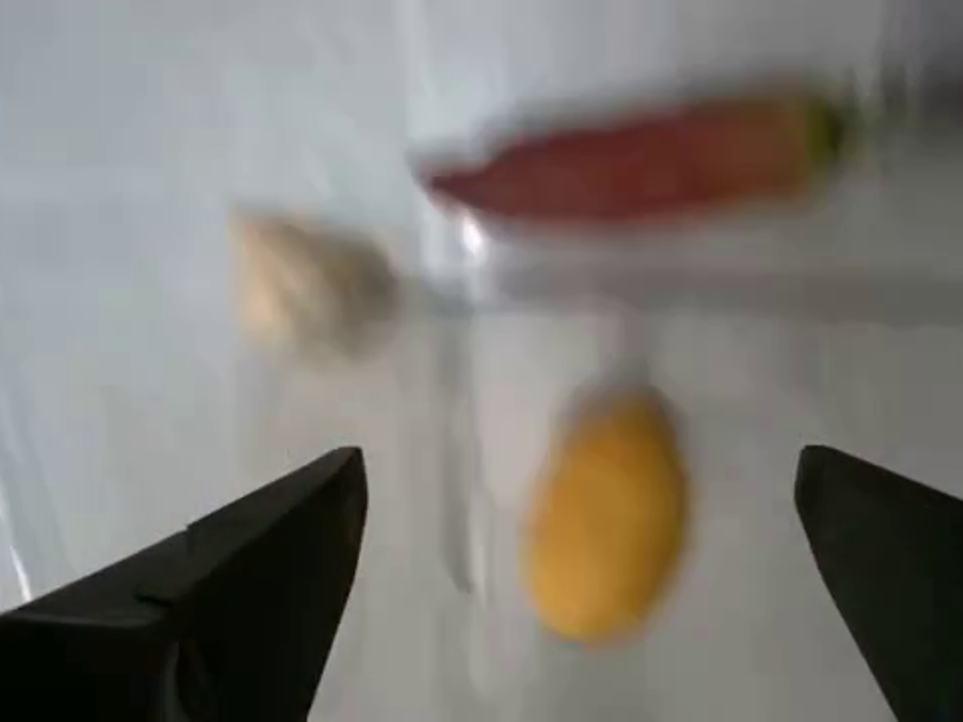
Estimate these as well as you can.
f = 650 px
To place the yellow lemon at the garlic bulb, the robot would have to move it horizontally to the left in the image.
In the image, the garlic bulb is, relative to the red chilli, on the left.
Vertical direction in the photo, the yellow lemon to the garlic bulb: up.
Along the image's vertical axis, the garlic bulb is displaced from the red chilli in this direction: down.
